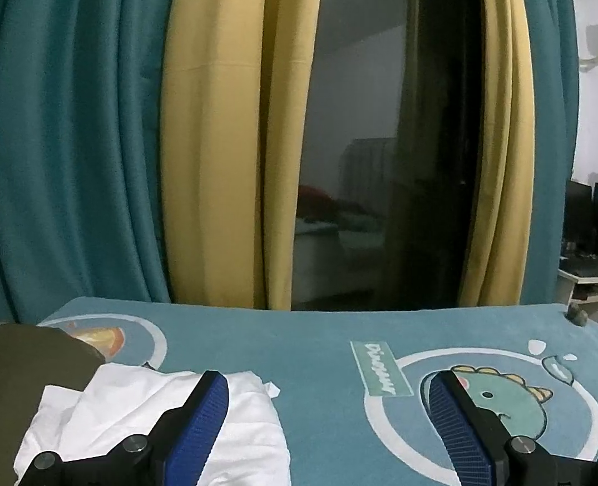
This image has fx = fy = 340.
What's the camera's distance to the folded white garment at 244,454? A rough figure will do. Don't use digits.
twenty-three centimetres
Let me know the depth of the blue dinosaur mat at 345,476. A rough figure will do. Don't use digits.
twenty-seven centimetres
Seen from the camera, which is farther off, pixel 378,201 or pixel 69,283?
pixel 378,201
